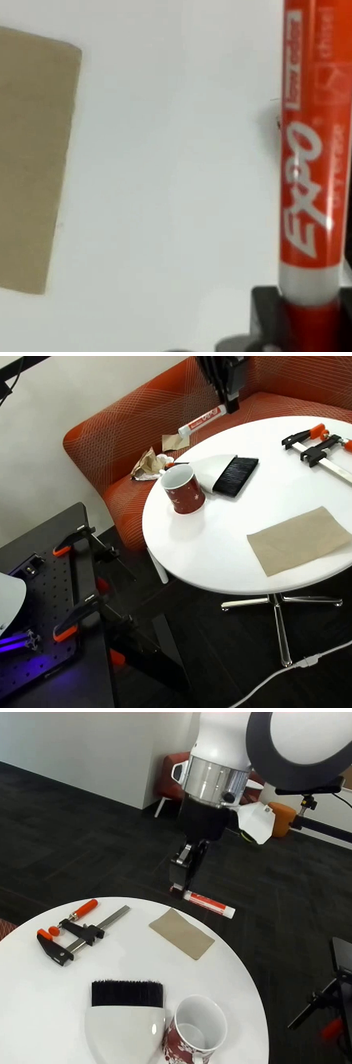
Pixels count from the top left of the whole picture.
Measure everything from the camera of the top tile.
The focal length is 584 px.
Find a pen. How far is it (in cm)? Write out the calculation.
Position in the image: (322, 155)
Edge pixels: (280, 177), (349, 181)
Span in the image = √((349 − 280)² + (181 − 177)²) = 69 px
True span ≈ 1.7 cm
Distance from the camera = focal length × true span / span in the image = 584 × 1.7 / 69 = 14.4 cm
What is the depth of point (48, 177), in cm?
37.5
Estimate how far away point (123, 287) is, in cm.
40.6
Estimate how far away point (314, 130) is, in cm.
13.7
